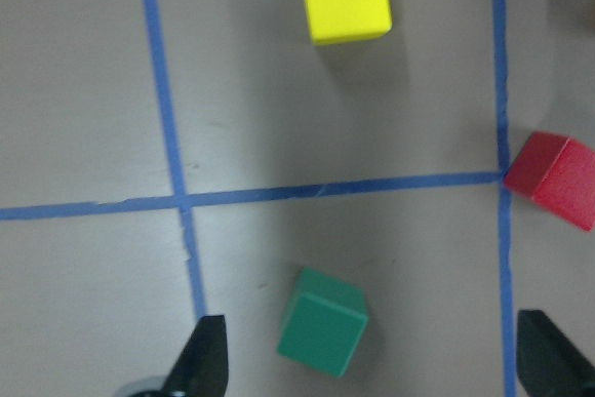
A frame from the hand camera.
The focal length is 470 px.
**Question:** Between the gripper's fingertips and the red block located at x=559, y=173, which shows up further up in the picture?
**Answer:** The red block located at x=559, y=173

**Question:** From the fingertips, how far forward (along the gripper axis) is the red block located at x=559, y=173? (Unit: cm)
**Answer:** 16 cm

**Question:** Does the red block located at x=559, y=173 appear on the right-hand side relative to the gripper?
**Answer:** Yes

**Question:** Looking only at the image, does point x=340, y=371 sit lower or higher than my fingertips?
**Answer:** Lower

